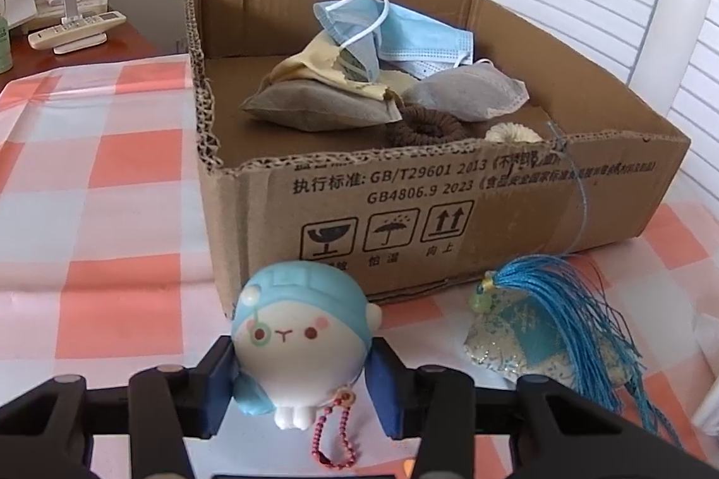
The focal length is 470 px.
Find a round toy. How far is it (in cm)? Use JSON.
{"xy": [302, 325], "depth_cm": 12.8}
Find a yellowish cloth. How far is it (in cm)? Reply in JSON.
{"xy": [316, 63], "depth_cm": 26.0}
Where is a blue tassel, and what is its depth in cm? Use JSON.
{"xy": [584, 314], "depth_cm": 16.0}
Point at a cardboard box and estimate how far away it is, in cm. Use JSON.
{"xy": [411, 220], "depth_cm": 16.9}
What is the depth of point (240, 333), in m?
0.134
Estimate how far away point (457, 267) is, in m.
0.199
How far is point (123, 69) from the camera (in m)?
0.357
